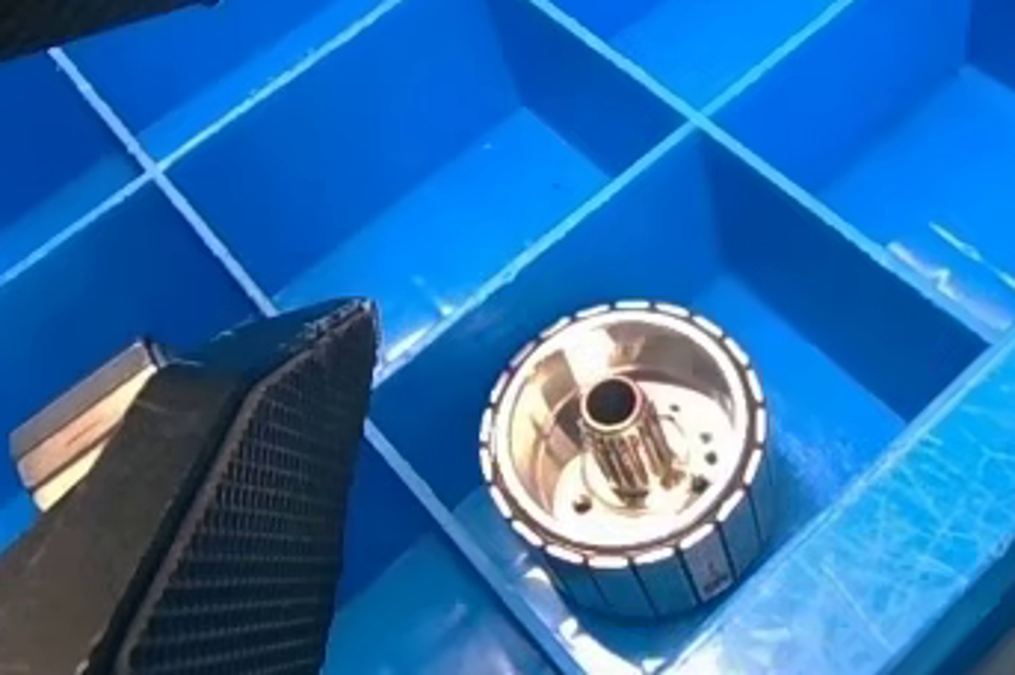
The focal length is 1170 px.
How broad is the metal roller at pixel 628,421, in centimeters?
I'd put it at 3.5cm.

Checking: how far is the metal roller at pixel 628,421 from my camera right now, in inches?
About 5.5in from the camera.

